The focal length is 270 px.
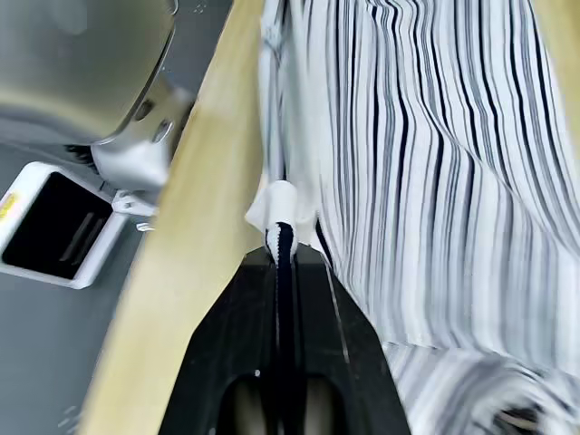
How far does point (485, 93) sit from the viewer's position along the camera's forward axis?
8.40 inches

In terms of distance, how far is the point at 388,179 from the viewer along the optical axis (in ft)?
0.62

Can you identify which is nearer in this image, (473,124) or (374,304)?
(374,304)

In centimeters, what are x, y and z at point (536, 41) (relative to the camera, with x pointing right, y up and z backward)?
(20.4, 15.8, -22.0)

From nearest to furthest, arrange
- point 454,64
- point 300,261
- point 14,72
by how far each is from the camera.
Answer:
point 300,261 < point 14,72 < point 454,64

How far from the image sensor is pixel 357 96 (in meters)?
0.21

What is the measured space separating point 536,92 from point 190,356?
11.40 inches

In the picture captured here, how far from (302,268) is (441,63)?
9.84 inches

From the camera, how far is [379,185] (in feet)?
0.61

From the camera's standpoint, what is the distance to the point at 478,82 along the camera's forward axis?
0.22m

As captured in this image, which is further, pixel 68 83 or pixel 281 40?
pixel 281 40

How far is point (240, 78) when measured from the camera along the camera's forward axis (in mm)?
260

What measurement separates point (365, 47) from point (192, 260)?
223 mm

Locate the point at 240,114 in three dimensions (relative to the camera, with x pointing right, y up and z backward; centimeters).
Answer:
(-4.3, 10.5, -24.4)

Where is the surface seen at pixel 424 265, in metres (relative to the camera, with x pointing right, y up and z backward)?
(0.083, -0.020, -0.168)

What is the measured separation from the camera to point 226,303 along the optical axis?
0.209ft

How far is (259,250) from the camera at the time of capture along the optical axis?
0.08 metres

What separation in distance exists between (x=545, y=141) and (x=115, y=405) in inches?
13.53

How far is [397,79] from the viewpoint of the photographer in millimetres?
222

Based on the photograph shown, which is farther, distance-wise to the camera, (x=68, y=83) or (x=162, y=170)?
(x=162, y=170)

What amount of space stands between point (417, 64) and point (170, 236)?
0.24 metres

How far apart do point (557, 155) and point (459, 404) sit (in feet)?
0.61

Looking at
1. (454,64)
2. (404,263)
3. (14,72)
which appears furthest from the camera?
(454,64)
